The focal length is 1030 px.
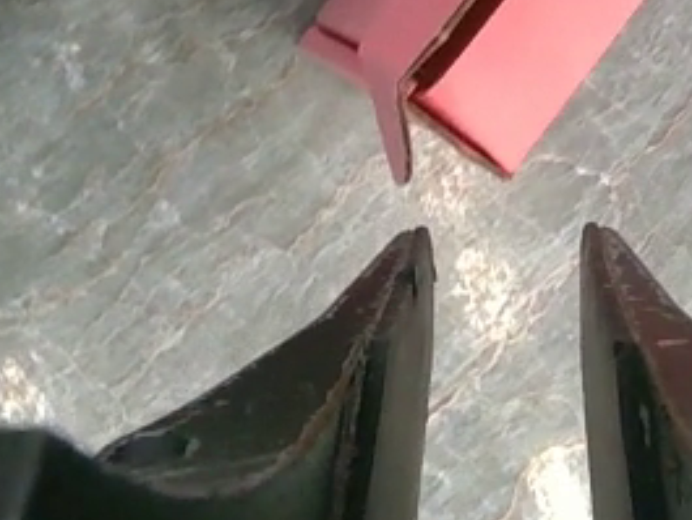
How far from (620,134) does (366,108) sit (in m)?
0.070

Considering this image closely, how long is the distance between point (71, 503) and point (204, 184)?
20.5 cm

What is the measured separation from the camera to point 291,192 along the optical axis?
0.249 m

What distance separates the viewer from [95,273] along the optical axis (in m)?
0.244

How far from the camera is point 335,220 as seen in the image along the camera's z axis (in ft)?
0.831

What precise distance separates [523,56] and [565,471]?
162mm

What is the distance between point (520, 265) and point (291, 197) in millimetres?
64

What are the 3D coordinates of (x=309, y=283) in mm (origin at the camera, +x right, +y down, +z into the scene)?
(-8, 5, 257)

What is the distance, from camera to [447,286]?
0.266 m

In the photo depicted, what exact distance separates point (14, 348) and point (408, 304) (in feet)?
0.469

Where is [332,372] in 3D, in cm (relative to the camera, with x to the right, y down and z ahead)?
(-0.1, 1.0, 9.8)

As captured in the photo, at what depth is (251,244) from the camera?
0.822ft

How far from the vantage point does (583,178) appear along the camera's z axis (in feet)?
0.874

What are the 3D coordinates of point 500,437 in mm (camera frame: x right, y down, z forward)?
(42, 48, 285)

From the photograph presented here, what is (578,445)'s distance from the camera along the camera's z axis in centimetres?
29.2

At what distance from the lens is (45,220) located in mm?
238

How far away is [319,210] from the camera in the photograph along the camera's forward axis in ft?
0.826

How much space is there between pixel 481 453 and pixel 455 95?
0.145m
